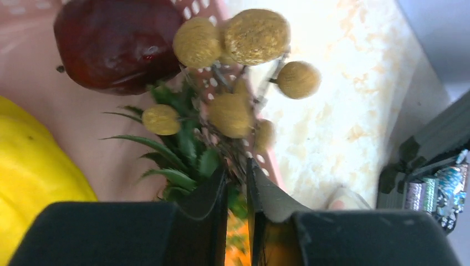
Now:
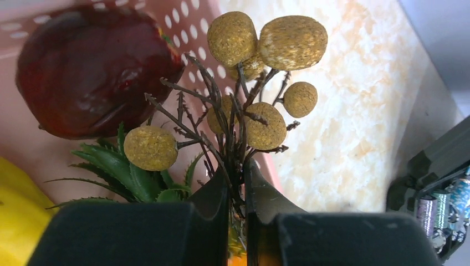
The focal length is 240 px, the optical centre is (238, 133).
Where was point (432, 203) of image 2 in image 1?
[421, 186]
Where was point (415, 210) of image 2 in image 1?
[405, 193]
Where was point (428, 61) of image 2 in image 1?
[421, 52]
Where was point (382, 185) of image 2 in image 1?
[374, 169]
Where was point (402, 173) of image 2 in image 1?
[394, 159]
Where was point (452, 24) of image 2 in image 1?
[443, 16]
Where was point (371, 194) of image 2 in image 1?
[364, 177]
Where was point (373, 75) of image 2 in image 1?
[366, 62]
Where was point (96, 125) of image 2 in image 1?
[112, 82]
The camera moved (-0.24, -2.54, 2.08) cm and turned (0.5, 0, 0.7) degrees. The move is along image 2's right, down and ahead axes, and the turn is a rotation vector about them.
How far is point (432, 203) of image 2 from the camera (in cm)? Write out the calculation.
In image 1: (421, 186)
Lens distortion: small
Corrected for the turn = (421, 186) rotated by (-0.5, 0, -0.7) degrees = (422, 186)
Disparity in y = 186 - 203 = -17 px
Pixels from centre = 186 - 133 = 53 px
Depth = (focal length * move down - pixels from centre * move ahead) / disparity = (240 * (-2.54) - 53 * 2.08) / (-17) = (-609.6 - 110.24) / (-17) = -719.84 / (-17) = 42.3 cm
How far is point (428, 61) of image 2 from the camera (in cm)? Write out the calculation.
In image 1: (421, 52)
Lens distortion: small
Corrected for the turn = (421, 52) rotated by (-0.5, 0, -0.7) degrees = (419, 52)
Disparity in x = 419 - 428 = -9 px, too small to triangulate
Depth ~ 48.9 cm
